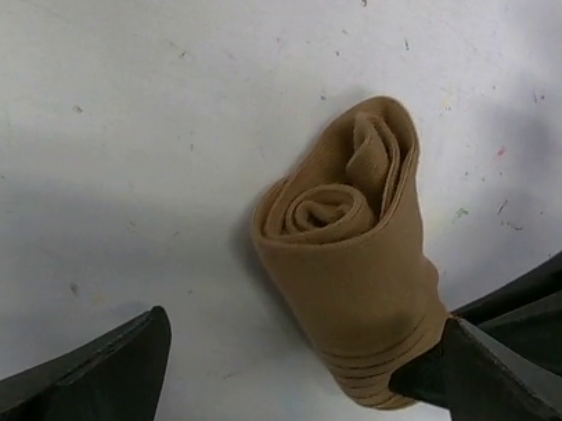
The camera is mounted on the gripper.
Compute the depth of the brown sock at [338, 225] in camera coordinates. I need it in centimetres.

Looks like 16.9 cm.

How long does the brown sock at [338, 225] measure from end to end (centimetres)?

About 10.3 cm.

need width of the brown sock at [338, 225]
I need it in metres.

Best guess: 0.052 m.

